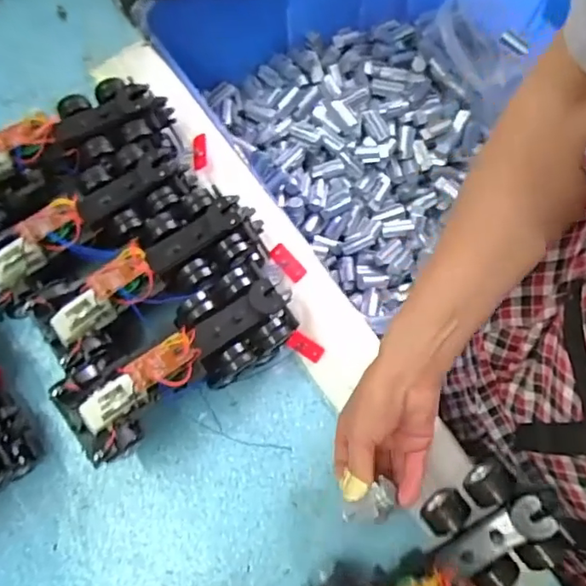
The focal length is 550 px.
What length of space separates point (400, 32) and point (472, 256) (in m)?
0.675

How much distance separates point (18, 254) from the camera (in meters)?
0.454

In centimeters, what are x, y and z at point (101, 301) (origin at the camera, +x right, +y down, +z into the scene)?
(-15.0, 0.7, 43.1)

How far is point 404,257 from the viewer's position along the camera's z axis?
84.1cm

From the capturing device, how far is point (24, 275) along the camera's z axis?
457 mm

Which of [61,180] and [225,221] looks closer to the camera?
[225,221]

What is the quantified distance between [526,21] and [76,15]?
2.158ft

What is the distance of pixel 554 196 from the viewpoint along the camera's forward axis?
0.353 meters

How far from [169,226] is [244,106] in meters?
0.411

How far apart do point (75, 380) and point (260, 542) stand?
202 mm

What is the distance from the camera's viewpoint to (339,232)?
0.832 metres

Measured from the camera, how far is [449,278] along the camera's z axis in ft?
1.273

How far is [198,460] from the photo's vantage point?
1.554 feet

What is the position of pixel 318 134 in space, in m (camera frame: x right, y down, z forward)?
(0.039, -0.239, 0.825)

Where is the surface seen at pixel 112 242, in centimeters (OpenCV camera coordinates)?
(-15.7, -4.4, 47.9)

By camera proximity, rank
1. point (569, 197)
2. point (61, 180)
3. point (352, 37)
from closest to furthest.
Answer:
point (569, 197), point (61, 180), point (352, 37)

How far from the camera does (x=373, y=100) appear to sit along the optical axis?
0.863m

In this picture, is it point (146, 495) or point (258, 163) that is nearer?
point (146, 495)

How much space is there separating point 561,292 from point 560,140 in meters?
0.131

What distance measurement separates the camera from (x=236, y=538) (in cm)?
45.7

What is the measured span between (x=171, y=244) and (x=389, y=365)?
20.6 centimetres

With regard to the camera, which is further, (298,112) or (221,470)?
(298,112)

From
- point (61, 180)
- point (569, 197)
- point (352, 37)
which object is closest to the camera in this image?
point (569, 197)
